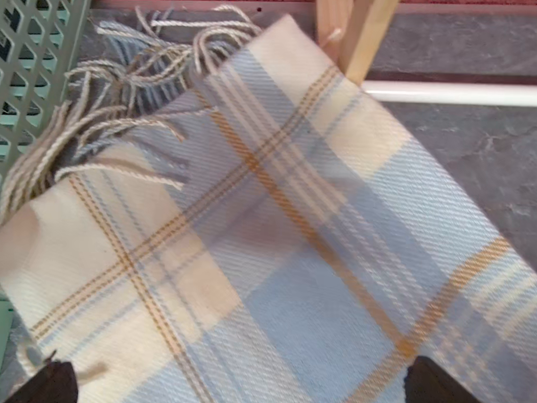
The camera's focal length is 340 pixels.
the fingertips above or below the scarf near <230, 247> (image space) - below
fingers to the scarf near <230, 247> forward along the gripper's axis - 11.9 centimeters
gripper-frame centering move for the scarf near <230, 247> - 0.5 centimeters to the left and 5.0 centimeters down
